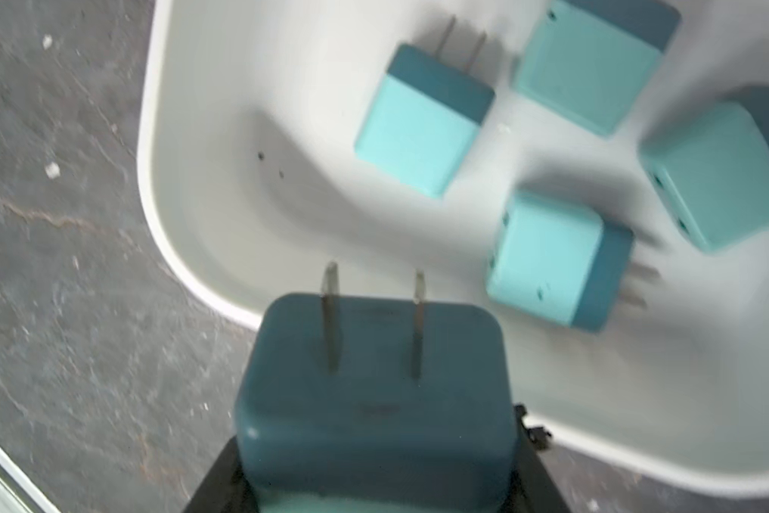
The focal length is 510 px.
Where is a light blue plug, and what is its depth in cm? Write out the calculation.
Pixel: (736, 168)
Opposite edges: (707, 109), (768, 226)
Size in the image = √((768 - 707)² + (226 - 109)²) = 132 px
Real size ≈ 4.4 cm
Distance = focal length × real size / size in the image = 510 × 4.4 / 132 = 17.0 cm
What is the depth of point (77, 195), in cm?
25.7
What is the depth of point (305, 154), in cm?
23.2
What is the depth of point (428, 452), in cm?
7.4
